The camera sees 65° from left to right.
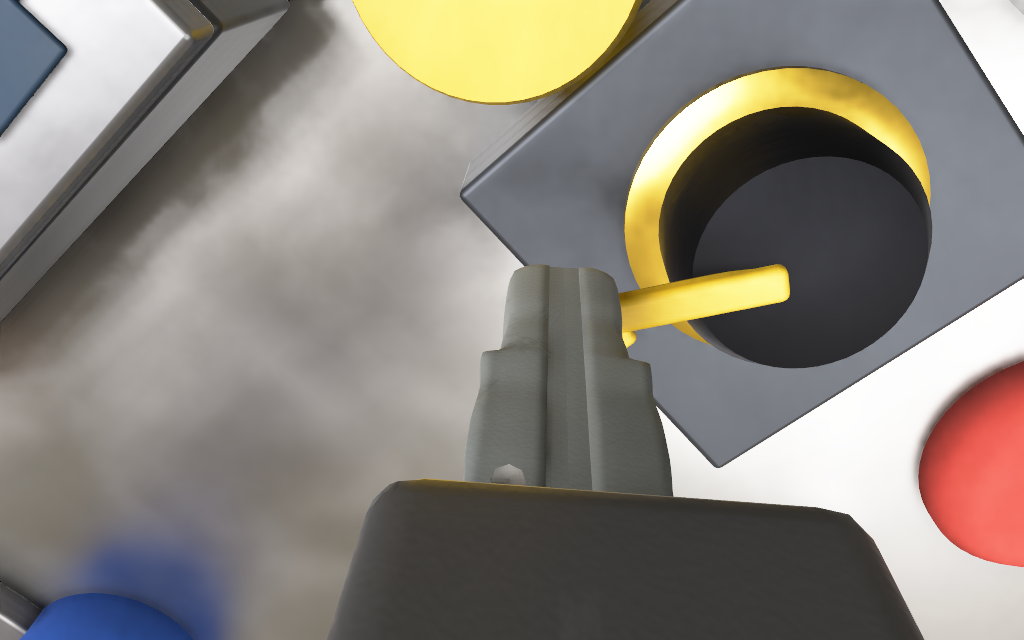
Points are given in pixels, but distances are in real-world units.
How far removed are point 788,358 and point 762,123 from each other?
5.1 cm

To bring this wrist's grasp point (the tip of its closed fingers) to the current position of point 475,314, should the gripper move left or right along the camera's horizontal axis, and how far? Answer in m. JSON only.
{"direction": "left", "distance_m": 0.021}

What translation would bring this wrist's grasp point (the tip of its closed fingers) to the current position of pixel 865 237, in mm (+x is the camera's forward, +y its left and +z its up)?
(-6, -61, 13)

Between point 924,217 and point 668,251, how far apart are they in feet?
0.17

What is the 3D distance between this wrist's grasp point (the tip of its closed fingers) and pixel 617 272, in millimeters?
42

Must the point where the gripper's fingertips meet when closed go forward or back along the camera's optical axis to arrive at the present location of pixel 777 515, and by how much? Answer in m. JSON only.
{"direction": "back", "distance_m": 0.119}

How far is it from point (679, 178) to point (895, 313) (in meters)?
0.06

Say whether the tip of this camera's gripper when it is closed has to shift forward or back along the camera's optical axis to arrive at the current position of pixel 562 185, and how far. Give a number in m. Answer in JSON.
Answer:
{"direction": "forward", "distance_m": 0.028}

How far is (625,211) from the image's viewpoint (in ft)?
0.64

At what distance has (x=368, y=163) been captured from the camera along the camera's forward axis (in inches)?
8.93

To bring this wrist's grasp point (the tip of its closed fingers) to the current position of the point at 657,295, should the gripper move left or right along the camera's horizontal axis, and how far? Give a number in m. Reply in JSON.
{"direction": "right", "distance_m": 0.020}

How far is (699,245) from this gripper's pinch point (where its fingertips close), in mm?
31

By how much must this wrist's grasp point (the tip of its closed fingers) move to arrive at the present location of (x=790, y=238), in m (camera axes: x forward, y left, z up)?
(-0.006, -0.046, 0.013)

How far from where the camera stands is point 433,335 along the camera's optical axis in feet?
0.82

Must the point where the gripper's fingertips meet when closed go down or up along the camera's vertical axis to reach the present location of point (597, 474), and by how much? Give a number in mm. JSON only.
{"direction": "down", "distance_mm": 23}

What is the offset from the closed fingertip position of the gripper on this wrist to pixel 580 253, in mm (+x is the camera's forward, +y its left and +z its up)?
(36, -7, 13)

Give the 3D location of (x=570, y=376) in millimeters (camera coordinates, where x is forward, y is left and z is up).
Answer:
(125, -9, -9)

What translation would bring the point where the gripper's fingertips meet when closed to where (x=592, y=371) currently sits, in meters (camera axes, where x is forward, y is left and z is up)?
(-0.043, -0.002, -0.012)

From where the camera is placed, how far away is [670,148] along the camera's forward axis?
0.19 m

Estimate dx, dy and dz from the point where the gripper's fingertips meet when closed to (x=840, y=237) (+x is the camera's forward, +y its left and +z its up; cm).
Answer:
(-0.6, -5.6, 1.3)
